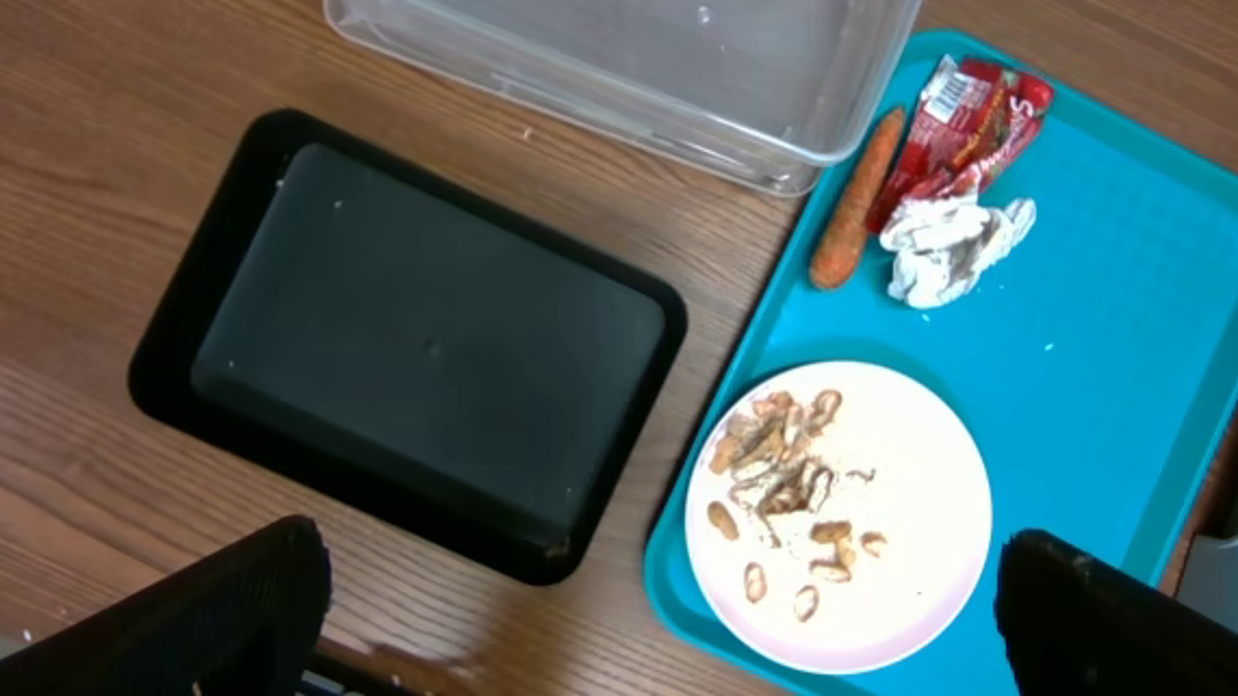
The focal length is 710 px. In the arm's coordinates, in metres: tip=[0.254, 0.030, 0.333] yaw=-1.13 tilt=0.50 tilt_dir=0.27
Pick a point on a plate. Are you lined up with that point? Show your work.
Plate: pixel (883, 612)
Going straight down, the gripper lands at: (613, 382)
Offset right in the image ≈ 0.167 m
Offset up in the image ≈ -0.142 m
Image right, in the arm's axes = (cos(yaw), sin(yaw)) = (cos(-1.13), sin(-1.13)) = (0.427, -0.904)
Image up, in the arm's axes = (-sin(yaw), cos(yaw)) = (0.904, 0.427)
Move = offset right · image right + offset up · image up = 0.167 · (0.427, -0.904) + (-0.142) · (0.904, 0.427) = (-0.057, -0.212) m
New position = tip + move = (0.254, 0.030) + (-0.057, -0.212) = (0.197, -0.182) m
Length of the move = √((-0.057)² + (-0.212)²) = 0.220 m
Lined up (within 0.02 m)? 0.220 ≥ 0.02, so no
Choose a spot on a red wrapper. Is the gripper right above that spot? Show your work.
Red wrapper: pixel (983, 102)
Going straight down, the gripper lands at: (613, 382)
Offset right in the image ≈ 0.227 m
Offset up in the image ≈ 0.175 m
Image right, in the arm's axes = (cos(yaw), sin(yaw)) = (cos(-1.13), sin(-1.13)) = (0.427, -0.904)
Image up, in the arm's axes = (-sin(yaw), cos(yaw)) = (0.904, 0.427)
Move = offset right · image right + offset up · image up = 0.227 · (0.427, -0.904) + 0.175 · (0.904, 0.427) = (0.255, -0.130) m
New position = tip + move = (0.254, 0.030) + (0.255, -0.130) = (0.509, -0.100) m
Length of the move = √(0.255² + (-0.130)²) = 0.286 m
Lined up (within 0.02 m)? 0.286 ≥ 0.02, so no
